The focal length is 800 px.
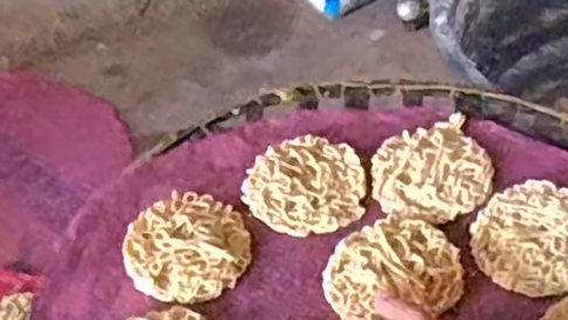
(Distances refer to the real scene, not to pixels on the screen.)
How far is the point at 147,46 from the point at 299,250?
1.982ft

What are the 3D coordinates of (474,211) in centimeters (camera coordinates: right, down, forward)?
(11.6, 3.1, 48.3)

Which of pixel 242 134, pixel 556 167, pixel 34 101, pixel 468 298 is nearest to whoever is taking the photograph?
pixel 468 298

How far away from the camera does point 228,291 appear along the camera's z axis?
469 millimetres

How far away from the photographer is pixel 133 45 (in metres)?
1.022

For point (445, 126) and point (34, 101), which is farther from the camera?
point (34, 101)

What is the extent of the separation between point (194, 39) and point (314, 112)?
0.505 meters

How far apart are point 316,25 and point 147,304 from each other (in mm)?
623

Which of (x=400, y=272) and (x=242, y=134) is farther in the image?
(x=242, y=134)

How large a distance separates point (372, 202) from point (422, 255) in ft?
0.188

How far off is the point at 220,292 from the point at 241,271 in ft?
0.059

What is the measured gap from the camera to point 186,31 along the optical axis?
40.83 inches

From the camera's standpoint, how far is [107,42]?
102.3 cm

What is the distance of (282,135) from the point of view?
552mm

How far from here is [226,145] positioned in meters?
0.550

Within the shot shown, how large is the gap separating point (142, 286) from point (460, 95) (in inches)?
10.01

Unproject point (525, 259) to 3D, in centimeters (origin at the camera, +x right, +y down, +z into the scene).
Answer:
(13.7, 5.7, 45.0)

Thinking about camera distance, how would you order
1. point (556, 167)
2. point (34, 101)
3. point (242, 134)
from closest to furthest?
point (556, 167) → point (242, 134) → point (34, 101)

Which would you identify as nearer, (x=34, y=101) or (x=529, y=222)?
(x=529, y=222)

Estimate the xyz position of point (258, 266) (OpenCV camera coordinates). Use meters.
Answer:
(-0.015, 0.063, 0.480)

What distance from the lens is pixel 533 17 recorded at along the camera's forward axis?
865 millimetres

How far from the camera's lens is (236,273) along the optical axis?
470 mm

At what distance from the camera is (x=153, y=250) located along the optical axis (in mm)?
478
